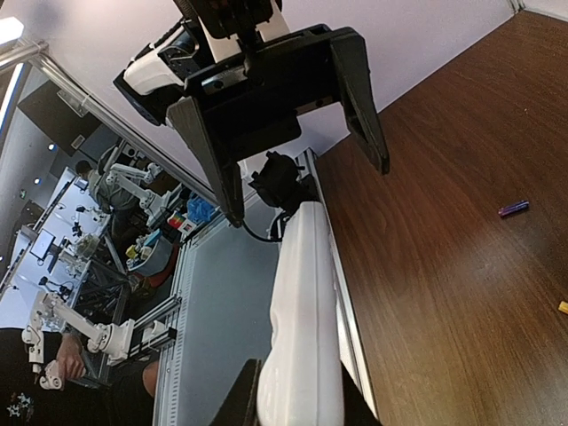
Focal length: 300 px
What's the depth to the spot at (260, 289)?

About 59.3 cm

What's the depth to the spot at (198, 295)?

About 75.2 cm

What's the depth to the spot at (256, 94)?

About 17.4 cm

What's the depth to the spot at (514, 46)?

About 45.1 cm

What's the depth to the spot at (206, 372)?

About 55.4 cm

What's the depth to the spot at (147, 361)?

About 75.1 cm

